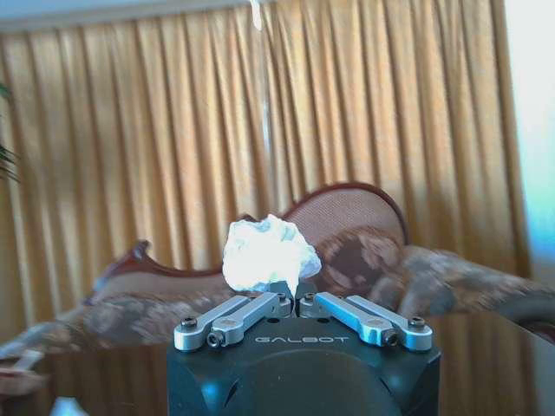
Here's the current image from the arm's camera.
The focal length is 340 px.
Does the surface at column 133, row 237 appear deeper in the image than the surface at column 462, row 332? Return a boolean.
True
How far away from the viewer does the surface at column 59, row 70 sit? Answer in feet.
7.5 feet.
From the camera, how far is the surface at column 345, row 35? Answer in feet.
Depth: 7.5 feet.
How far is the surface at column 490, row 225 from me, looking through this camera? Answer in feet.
Its depth is about 7.5 feet.
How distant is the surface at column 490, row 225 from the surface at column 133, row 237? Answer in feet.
Estimated: 8.0 feet.
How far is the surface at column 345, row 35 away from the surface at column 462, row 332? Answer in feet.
About 7.4 feet.
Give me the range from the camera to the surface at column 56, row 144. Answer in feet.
Around 7.6 feet.
